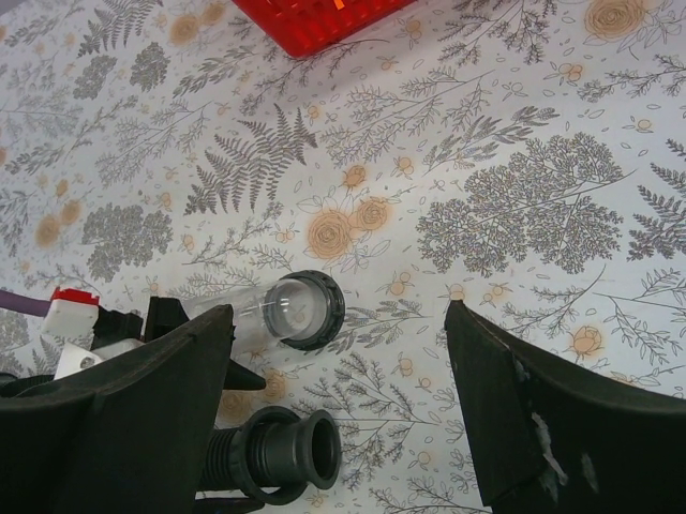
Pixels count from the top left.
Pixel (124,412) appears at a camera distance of 3.0 in.
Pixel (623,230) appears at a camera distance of 11.5 in.
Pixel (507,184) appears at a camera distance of 12.8 in.
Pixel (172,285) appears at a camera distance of 16.6 in.
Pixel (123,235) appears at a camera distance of 17.9 in.
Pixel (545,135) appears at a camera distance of 12.7 in.
